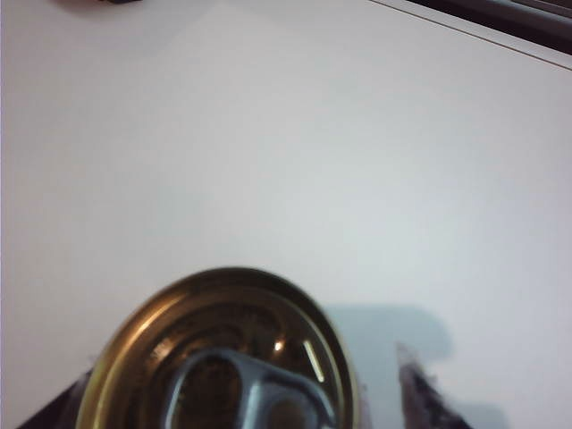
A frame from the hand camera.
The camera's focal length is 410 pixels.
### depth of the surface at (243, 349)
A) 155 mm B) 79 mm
B)

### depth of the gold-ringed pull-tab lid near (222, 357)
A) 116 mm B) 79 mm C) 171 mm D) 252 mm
B)

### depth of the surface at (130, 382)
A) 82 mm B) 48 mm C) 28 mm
A)

